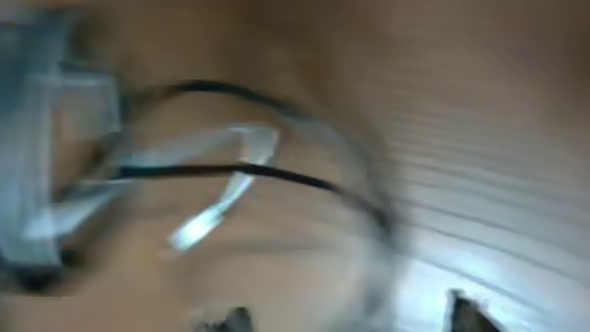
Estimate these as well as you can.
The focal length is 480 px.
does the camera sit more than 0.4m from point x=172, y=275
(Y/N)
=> N
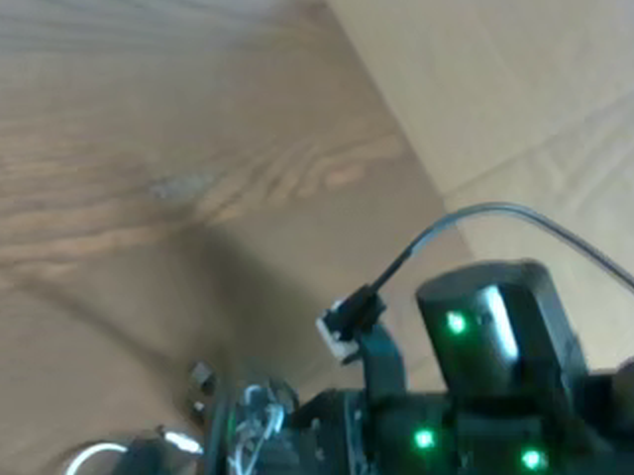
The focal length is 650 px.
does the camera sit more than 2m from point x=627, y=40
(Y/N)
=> N
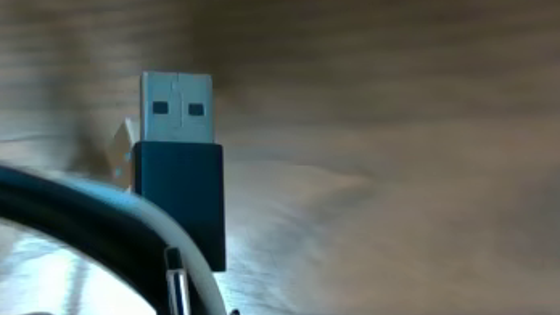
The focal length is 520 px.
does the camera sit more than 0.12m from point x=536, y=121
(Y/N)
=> Y
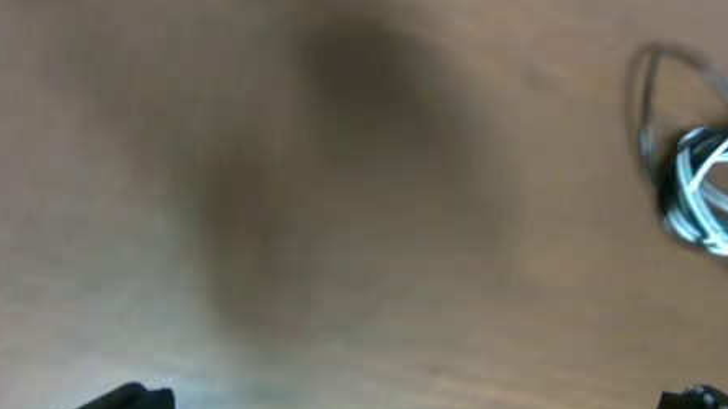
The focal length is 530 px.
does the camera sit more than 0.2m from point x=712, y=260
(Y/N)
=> Y
